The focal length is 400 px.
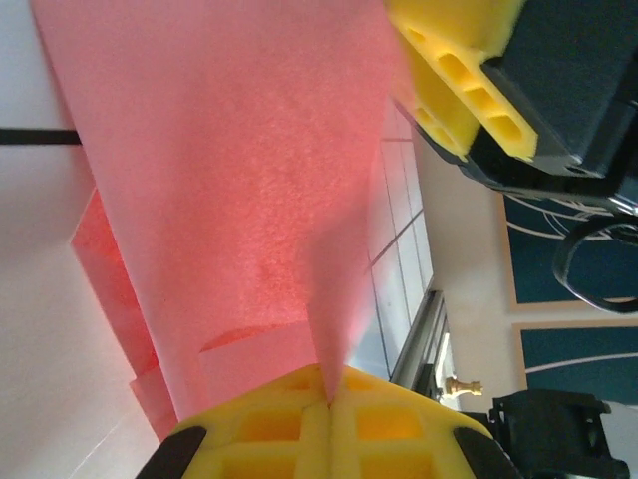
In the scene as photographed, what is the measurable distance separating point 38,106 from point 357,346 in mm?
226

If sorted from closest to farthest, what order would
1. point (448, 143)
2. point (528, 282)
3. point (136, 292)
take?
point (136, 292) → point (448, 143) → point (528, 282)

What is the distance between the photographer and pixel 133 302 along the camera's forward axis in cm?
11.3

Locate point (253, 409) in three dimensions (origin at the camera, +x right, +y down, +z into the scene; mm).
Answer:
(-11, 30, 71)

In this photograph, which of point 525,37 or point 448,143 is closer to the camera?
point 525,37

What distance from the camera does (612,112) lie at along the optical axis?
0.350ft

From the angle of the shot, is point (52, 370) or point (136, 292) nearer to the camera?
point (52, 370)

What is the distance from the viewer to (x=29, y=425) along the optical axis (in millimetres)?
86

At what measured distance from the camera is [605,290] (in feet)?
1.83

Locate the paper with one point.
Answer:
[239, 180]

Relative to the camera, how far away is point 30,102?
0.09 m

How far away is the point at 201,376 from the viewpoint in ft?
0.41

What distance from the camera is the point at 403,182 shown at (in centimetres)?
47.3

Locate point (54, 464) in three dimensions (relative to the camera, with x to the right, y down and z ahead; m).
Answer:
(-0.060, 0.051, 0.089)

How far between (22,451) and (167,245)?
59 mm

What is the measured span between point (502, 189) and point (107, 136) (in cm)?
14.3

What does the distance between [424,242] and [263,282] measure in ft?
1.49

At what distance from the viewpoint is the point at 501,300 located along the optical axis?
625 mm
